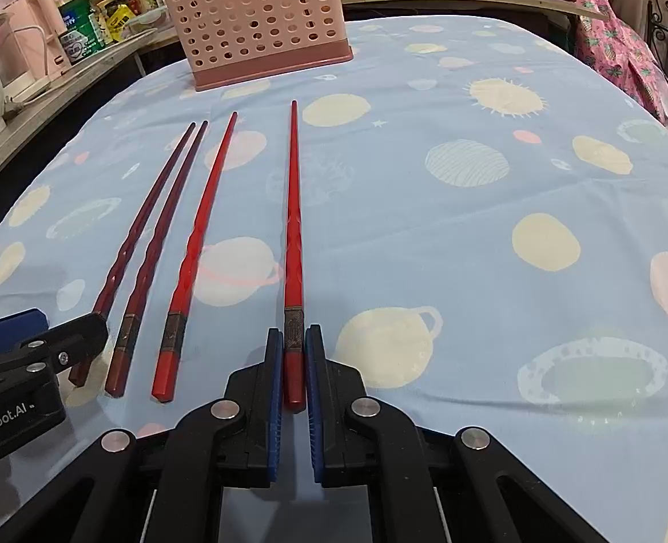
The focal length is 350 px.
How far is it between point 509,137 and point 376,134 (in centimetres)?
9.0

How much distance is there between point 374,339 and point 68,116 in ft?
1.846

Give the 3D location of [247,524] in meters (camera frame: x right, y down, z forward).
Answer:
(-0.025, 0.081, 0.090)

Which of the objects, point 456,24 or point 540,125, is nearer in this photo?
point 540,125

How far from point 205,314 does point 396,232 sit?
93mm

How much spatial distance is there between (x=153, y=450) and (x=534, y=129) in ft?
0.863

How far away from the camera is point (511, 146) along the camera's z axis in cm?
19.2

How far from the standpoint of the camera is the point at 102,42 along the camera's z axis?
64.9cm

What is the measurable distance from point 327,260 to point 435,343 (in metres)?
0.060

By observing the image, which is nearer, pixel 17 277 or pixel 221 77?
pixel 17 277

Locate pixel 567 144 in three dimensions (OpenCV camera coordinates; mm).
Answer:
(158, -80, 188)

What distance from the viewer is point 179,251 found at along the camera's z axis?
0.176 meters

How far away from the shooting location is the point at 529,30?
0.637 metres

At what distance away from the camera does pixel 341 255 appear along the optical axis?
0.158 meters

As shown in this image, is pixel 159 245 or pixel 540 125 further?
pixel 540 125

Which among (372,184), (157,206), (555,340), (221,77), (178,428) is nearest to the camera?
(178,428)

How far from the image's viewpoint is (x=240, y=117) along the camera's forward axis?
270mm

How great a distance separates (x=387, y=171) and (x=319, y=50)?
226 mm

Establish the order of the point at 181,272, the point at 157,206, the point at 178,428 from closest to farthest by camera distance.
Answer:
the point at 178,428
the point at 181,272
the point at 157,206

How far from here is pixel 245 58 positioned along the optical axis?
32.4 cm

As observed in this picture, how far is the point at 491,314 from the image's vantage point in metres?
0.127

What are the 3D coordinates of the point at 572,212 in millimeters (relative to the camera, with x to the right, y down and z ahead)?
(124, -28, 151)

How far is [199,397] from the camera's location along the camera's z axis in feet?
0.400
